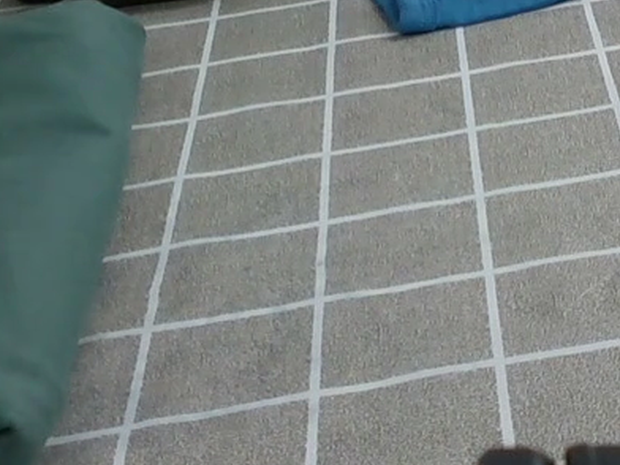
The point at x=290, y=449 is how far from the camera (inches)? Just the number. 14.2
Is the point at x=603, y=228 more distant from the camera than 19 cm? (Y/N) Y
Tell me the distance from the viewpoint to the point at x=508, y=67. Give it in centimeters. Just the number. 50.7
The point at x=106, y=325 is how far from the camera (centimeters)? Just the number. 42.7
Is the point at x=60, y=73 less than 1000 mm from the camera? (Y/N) Y
